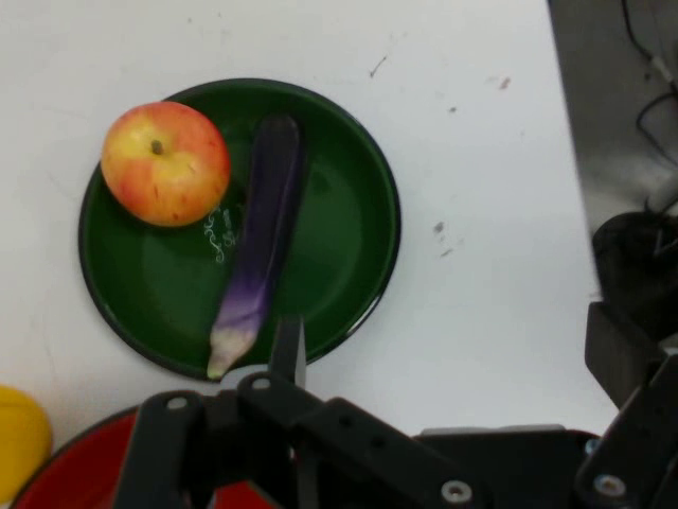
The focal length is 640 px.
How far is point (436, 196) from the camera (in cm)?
47.5
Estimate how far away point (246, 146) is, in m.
0.483
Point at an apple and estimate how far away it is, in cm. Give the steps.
Location: (164, 161)
Edges: (101, 164), (229, 164)
Apparent size = 229 − 101 = 128 px
Actual size ≈ 8.1 cm
Depth = focal length × actual size ÷ apparent size = 640 × 8.1 ÷ 128 = 40.5 cm
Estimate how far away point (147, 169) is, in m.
0.410
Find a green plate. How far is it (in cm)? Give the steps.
Location: (344, 227)
Edges: (79, 253), (398, 197)
Apparent size = √((398 − 79)² + (253 − 197)²) = 324 px
Actual size ≈ 21.9 cm
Depth = focal length × actual size ÷ apparent size = 640 × 21.9 ÷ 324 = 43.3 cm
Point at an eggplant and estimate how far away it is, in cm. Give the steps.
Location: (260, 256)
Edges: (232, 367), (290, 116)
Apparent size = √((290 − 232)² + (367 − 116)²) = 258 px
Actual size ≈ 18.1 cm
Depth = focal length × actual size ÷ apparent size = 640 × 18.1 ÷ 258 = 44.9 cm
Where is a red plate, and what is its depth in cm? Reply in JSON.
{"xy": [64, 483], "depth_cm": 38.9}
